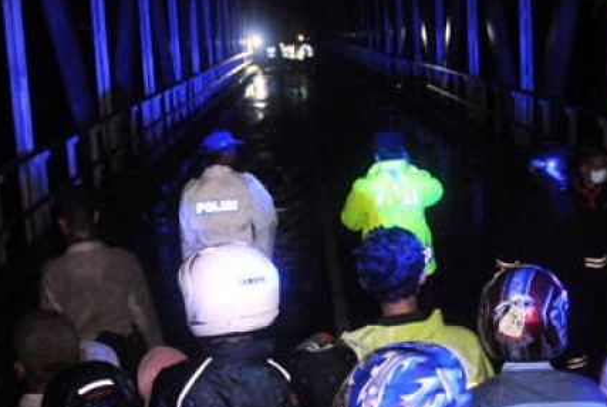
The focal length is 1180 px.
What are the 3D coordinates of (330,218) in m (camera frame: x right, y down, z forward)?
(0.32, 0.18, 13.91)

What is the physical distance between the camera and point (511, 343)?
3197mm

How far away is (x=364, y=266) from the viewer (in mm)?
3752

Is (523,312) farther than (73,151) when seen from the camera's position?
No

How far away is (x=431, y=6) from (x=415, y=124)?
563 inches

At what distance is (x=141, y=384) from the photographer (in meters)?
4.00

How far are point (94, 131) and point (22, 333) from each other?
12479mm

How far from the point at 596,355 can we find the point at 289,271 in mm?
4544

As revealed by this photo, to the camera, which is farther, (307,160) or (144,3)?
(144,3)

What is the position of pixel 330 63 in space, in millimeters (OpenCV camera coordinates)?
(1773, -9154, 76951)

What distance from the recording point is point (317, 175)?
17.6 metres

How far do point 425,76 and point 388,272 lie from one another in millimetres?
30361

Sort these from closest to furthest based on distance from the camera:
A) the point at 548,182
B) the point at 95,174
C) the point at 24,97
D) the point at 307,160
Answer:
1. the point at 548,182
2. the point at 24,97
3. the point at 95,174
4. the point at 307,160

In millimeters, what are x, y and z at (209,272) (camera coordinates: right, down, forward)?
(-298, 220, 3775)

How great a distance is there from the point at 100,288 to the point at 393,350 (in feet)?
10.8

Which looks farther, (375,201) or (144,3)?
(144,3)

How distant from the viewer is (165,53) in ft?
96.3

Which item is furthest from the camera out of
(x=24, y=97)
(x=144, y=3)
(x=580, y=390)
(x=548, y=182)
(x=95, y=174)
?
(x=144, y=3)

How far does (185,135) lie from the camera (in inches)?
1019

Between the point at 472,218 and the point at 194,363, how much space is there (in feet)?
31.1

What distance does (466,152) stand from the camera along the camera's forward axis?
1915cm

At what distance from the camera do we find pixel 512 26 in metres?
46.6

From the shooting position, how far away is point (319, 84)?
151ft
